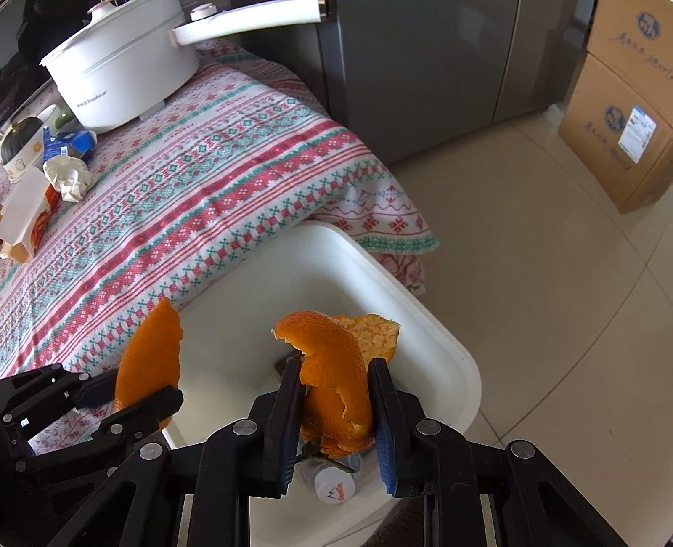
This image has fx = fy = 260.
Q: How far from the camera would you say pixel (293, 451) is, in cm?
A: Somewhere near 7.6 cm.
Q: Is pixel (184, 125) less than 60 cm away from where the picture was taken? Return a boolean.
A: True
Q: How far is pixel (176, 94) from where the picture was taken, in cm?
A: 34.2 cm, roughly.
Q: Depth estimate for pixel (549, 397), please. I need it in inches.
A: It's roughly 15.6 in from the lens.
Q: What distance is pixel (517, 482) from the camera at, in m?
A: That's 0.050 m.
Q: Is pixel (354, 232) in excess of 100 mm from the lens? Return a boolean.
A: True
